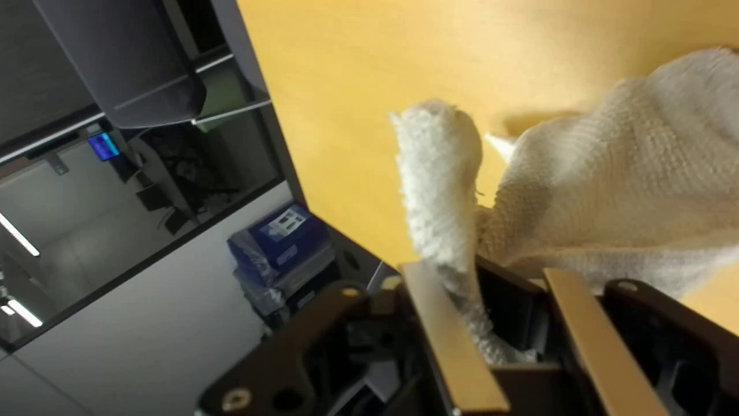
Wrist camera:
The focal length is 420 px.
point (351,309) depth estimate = 0.112 metres
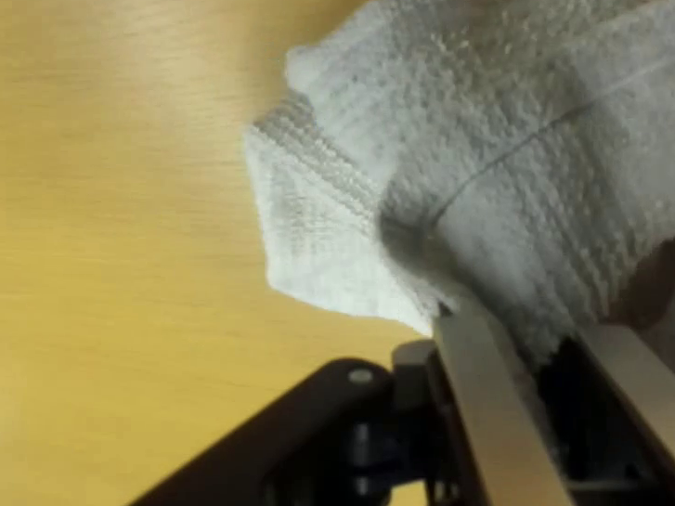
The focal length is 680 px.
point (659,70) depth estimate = 0.133 metres
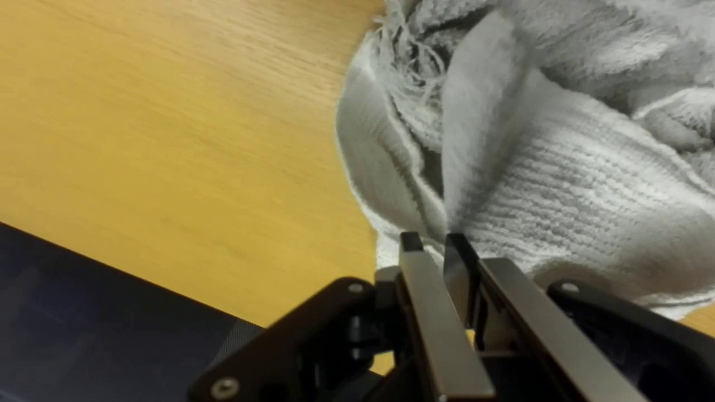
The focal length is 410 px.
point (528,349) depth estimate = 0.095 metres
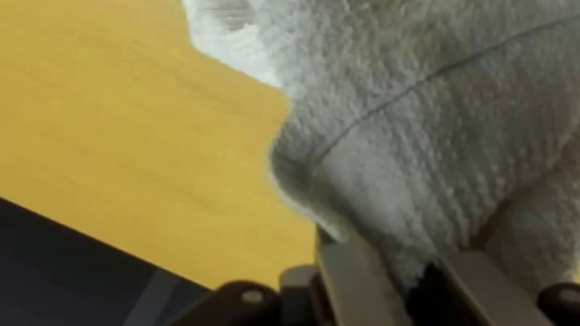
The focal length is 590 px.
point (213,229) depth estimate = 0.525 metres
